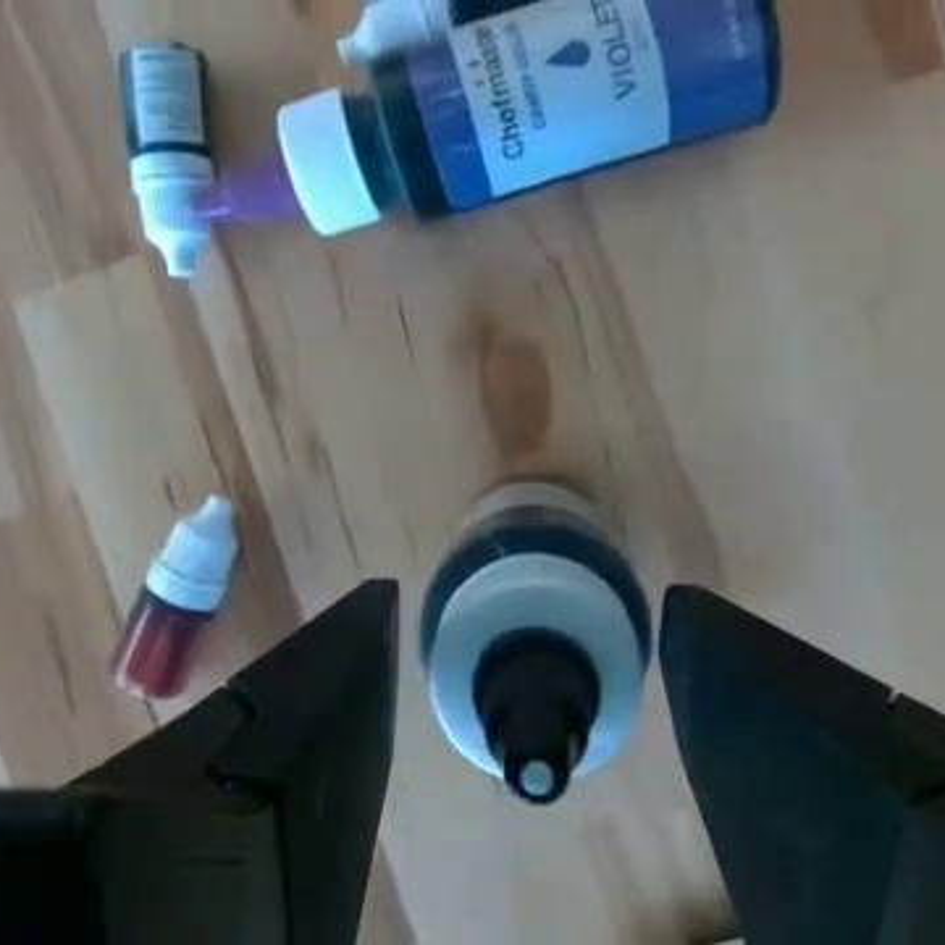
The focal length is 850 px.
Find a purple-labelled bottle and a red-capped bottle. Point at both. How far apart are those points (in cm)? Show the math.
Purple-labelled bottle: at (563, 87), depth ~ 15.6 cm
Red-capped bottle: at (185, 589), depth ~ 18.9 cm
Offset across the image ~ 12.6 cm
Depth offset = 18.9 - 15.6 = 3.3 cm
Distance = sqrt(offset across the image**2 + depth offset**2) = sqrt(12.6**2 + 3.3**2) = 13.0 cm
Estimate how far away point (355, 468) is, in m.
0.200
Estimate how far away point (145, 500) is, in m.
0.205
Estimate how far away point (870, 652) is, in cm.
19.5
